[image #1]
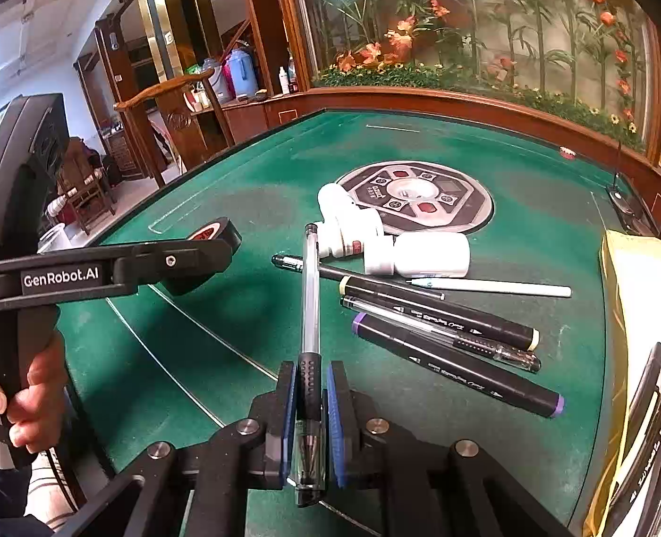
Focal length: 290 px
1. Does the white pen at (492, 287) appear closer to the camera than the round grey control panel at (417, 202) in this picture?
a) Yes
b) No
a) Yes
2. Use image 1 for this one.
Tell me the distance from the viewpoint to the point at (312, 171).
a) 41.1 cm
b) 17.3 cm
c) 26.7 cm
a) 41.1 cm
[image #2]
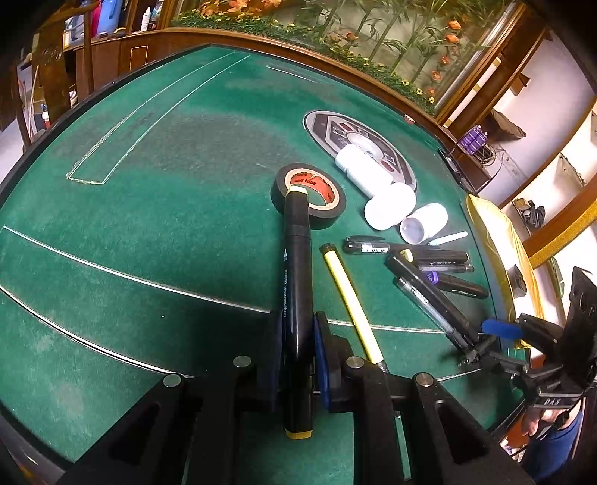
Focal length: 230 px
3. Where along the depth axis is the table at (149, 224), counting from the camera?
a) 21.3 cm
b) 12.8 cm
b) 12.8 cm
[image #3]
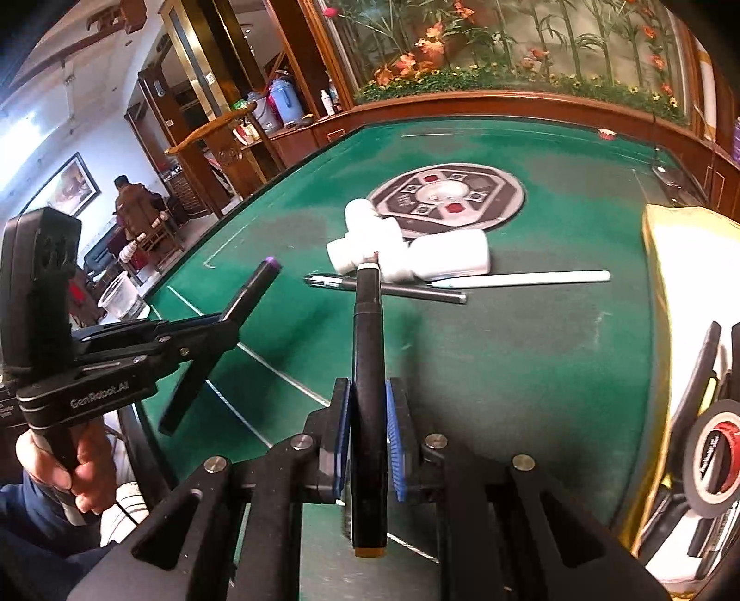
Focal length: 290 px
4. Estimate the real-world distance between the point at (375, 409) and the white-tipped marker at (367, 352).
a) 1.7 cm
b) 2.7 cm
b) 2.7 cm
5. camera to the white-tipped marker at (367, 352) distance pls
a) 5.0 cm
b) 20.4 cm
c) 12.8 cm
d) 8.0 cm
c) 12.8 cm
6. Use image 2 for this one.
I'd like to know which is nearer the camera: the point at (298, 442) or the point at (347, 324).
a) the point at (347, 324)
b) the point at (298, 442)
b) the point at (298, 442)
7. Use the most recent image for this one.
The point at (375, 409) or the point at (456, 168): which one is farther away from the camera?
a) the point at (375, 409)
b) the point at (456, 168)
b) the point at (456, 168)
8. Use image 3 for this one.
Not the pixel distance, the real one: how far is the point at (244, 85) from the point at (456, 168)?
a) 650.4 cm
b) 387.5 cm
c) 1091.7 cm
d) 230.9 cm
d) 230.9 cm
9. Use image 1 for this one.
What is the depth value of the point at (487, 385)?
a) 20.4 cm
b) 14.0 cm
b) 14.0 cm
